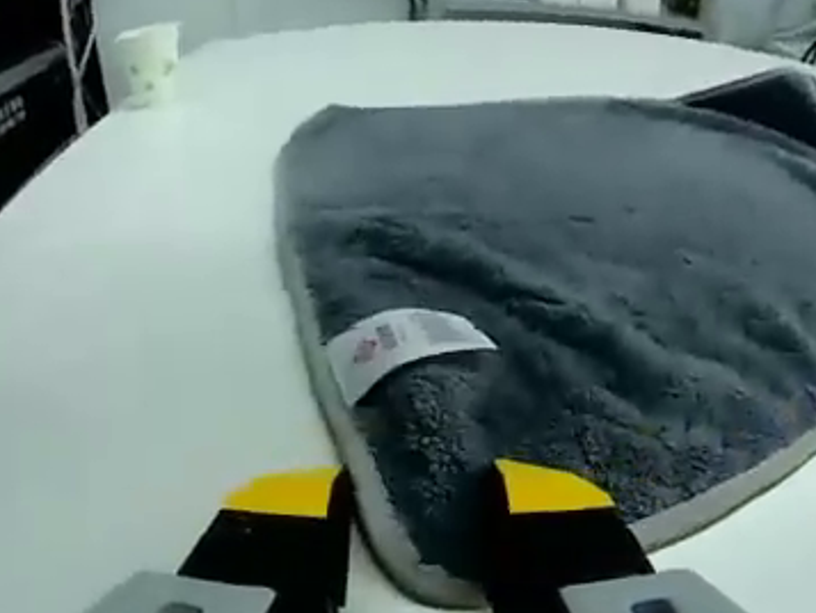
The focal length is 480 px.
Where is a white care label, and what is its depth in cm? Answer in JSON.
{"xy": [405, 348], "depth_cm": 15.5}
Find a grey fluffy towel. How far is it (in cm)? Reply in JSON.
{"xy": [654, 277], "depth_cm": 18.4}
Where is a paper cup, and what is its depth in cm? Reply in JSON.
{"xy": [145, 62], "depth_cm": 42.7}
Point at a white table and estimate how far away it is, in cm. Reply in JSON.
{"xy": [104, 371], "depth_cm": 15.4}
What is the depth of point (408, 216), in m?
0.226
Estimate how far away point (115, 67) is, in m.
2.045
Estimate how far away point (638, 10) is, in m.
2.162
